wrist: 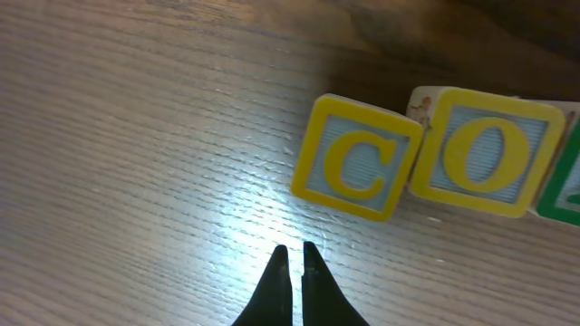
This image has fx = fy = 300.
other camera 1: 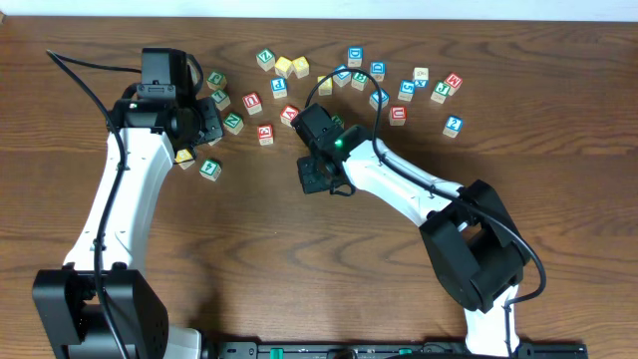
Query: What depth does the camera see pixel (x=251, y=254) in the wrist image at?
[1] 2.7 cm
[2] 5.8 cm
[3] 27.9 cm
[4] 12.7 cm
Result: [4]
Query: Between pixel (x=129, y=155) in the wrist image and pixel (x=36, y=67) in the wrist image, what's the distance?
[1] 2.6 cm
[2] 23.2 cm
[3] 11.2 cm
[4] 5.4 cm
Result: [4]
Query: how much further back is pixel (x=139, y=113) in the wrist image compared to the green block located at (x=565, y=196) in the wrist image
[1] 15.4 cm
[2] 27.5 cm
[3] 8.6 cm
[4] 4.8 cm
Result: [4]
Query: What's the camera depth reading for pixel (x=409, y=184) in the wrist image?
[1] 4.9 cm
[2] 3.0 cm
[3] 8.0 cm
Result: [3]
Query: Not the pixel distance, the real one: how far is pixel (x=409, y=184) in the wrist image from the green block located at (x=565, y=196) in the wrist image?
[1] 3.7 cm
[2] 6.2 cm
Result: [1]
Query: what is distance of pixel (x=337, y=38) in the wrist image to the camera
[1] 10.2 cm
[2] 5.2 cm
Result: [1]
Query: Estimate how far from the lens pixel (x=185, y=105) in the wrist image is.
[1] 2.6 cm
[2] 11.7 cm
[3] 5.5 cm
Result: [2]
